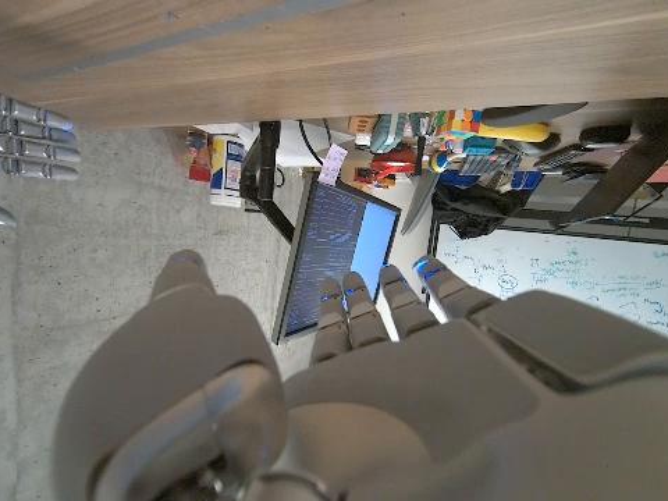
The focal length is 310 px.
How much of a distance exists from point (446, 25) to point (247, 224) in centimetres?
132.1

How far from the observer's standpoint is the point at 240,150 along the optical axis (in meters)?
1.053

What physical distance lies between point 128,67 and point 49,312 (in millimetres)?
687

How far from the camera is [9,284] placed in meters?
0.670

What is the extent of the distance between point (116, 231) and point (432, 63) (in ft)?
3.152

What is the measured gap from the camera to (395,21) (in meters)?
0.301

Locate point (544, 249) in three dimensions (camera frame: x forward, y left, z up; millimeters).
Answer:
(1735, -1106, -3)

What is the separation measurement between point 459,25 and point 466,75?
96 millimetres

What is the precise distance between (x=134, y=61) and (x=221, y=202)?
0.654 meters

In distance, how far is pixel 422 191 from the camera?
4.965 ft

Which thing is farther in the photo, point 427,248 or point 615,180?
point 427,248

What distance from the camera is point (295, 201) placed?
182.6cm

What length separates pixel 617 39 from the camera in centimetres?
30.9

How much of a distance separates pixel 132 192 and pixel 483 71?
39.02 inches

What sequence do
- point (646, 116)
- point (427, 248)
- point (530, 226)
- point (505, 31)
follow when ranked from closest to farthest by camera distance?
point (505, 31), point (646, 116), point (530, 226), point (427, 248)

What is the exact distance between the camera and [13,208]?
668mm

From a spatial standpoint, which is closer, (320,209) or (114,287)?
(320,209)

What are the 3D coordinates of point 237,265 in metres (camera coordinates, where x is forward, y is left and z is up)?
(1.469, 0.477, -0.068)

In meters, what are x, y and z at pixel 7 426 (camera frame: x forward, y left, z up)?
(0.689, 0.820, -0.407)

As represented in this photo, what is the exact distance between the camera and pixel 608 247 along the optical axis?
1.637m

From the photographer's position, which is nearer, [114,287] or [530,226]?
[114,287]

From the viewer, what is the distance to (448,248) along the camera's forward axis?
1915 mm

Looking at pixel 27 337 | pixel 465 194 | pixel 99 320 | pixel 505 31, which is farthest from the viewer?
pixel 465 194
